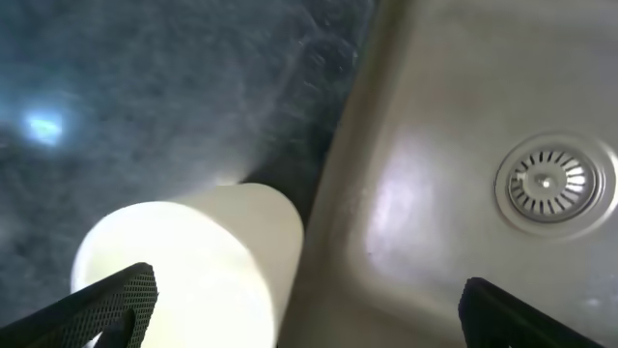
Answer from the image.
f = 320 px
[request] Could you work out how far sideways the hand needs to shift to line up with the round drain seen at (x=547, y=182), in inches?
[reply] With respect to the gripper tips, the lateral displacement of the round drain seen at (x=547, y=182) is 4.7 in to the right.
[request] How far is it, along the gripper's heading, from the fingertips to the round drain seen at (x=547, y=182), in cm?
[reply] The along-axis distance from the fingertips to the round drain seen at (x=547, y=182) works out to 6.8 cm.
